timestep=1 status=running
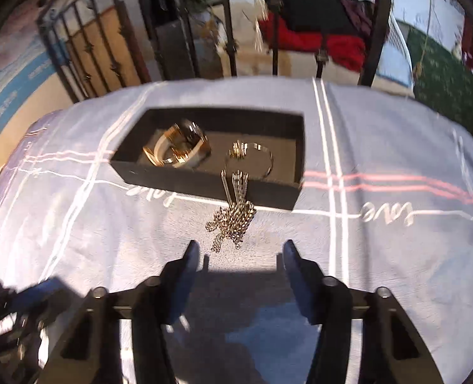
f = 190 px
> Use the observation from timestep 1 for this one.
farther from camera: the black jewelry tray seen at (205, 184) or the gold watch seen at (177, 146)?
The gold watch
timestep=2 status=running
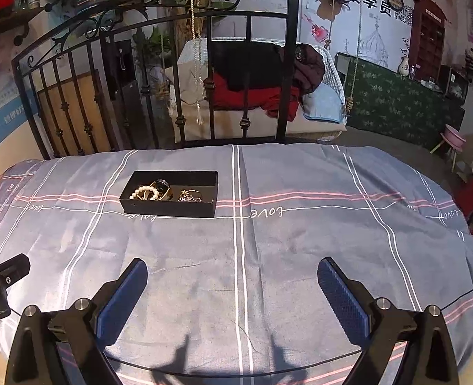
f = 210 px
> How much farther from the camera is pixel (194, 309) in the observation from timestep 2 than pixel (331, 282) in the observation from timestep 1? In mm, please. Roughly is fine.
192 millimetres
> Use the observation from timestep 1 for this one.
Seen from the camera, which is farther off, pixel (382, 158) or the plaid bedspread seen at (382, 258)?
Pixel (382, 158)
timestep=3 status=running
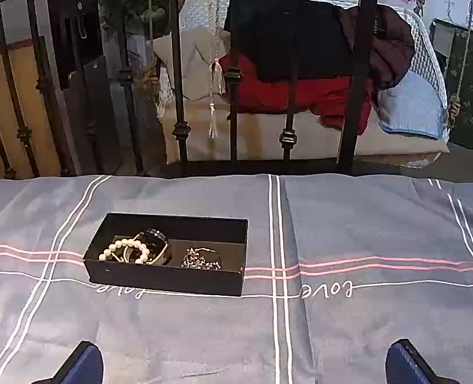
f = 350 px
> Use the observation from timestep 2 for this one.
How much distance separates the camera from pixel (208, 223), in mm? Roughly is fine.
401 millimetres
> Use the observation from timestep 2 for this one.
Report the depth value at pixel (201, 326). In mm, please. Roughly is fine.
248 millimetres
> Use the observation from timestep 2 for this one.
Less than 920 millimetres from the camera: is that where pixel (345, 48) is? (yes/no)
No
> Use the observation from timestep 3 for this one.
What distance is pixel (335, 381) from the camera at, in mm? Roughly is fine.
297 millimetres
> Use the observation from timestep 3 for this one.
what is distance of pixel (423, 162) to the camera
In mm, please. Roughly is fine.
1196 millimetres
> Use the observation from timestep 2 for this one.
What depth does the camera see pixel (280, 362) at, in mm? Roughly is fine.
204 millimetres
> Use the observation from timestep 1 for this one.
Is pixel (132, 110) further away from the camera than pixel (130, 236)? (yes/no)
Yes
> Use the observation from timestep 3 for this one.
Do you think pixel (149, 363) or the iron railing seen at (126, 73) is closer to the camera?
Pixel (149, 363)
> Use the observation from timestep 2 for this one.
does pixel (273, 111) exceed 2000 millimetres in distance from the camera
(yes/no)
No
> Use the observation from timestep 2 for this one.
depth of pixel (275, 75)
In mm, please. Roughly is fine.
1156 millimetres
